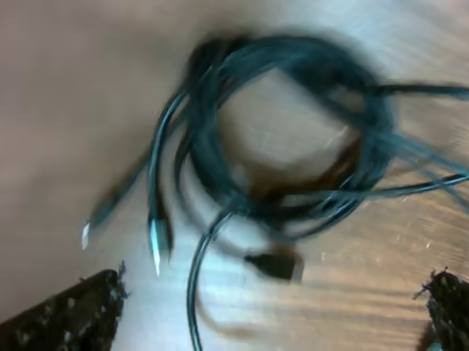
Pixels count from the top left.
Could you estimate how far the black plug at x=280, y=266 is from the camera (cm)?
20.1
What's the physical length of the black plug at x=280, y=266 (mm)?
30
